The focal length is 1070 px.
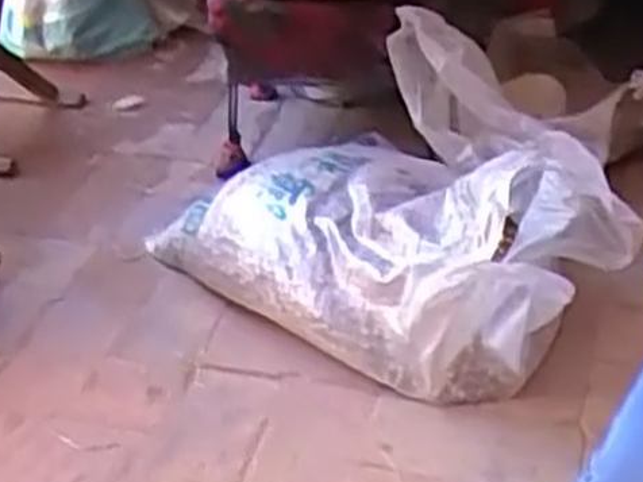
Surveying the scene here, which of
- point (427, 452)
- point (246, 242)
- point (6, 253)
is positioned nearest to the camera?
point (427, 452)

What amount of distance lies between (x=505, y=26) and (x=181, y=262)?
617mm

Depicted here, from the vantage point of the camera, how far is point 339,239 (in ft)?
4.085

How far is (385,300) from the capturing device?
119.1cm

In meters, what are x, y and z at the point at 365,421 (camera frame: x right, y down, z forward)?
(0.050, 0.207, 1.219)

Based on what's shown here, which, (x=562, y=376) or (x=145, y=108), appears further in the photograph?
(x=145, y=108)

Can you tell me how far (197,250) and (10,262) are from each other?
36.4 cm

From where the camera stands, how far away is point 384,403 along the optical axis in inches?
48.30

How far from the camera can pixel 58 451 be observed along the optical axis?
1.207 meters

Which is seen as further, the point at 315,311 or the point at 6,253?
the point at 6,253

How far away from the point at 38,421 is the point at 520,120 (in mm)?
683

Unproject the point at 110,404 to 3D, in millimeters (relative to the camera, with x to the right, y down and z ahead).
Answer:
(-245, 190, 1241)

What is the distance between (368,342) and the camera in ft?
4.035

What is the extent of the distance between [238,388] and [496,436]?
0.982 ft

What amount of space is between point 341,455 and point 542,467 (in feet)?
0.722

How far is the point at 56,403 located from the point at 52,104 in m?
0.631

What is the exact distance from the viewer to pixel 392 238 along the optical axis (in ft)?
3.973

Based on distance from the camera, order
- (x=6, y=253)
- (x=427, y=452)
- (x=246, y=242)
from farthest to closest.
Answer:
(x=6, y=253) → (x=246, y=242) → (x=427, y=452)

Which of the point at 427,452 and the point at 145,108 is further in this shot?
the point at 145,108

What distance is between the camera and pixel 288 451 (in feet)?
3.764

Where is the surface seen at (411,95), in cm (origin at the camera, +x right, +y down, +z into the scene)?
(11.2, -18.2, 132.7)

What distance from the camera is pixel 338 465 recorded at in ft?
3.726

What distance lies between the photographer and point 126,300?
1.420 m
